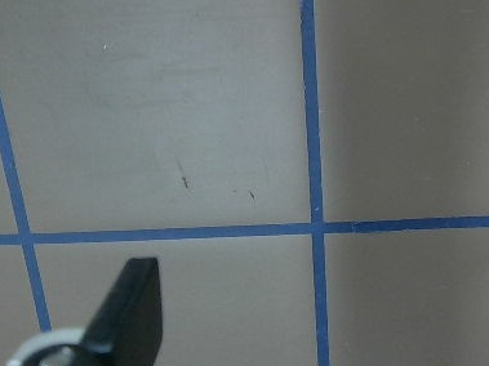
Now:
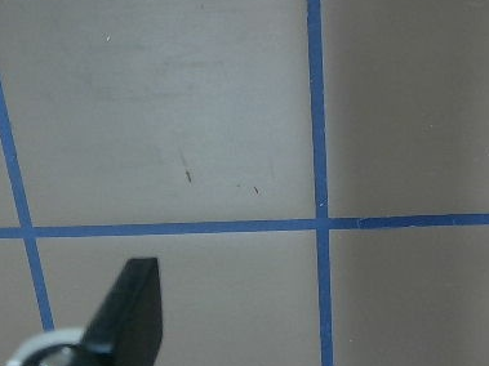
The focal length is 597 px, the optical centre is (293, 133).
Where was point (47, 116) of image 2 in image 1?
[45, 124]
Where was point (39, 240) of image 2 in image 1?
[37, 246]
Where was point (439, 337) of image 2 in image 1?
[434, 339]
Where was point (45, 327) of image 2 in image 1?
[44, 331]
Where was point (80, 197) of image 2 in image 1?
[78, 204]
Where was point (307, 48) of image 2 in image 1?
[301, 55]
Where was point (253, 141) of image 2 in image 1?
[249, 146]
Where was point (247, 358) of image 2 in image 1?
[244, 362]
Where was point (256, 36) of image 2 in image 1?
[250, 43]
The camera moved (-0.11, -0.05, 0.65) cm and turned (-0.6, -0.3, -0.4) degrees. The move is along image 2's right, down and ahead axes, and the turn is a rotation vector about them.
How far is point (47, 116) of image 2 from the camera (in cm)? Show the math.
Match in image 1: (45, 124)
Lens distortion: small
With the camera's turn undone = (45, 124) rotated by (0.6, 0.3, 0.4) degrees = (49, 116)
Disparity in x = 49 − 47 = 2 px, too small to triangulate
Depth ≈ 44.6 cm
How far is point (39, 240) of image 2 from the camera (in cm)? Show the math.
Match in image 1: (37, 246)
Lens distortion: small
With the camera's turn undone = (37, 246) rotated by (0.6, 0.3, 0.4) degrees = (40, 238)
Disparity in y = 238 − 240 = -2 px, too small to triangulate
Depth ≈ 47.9 cm
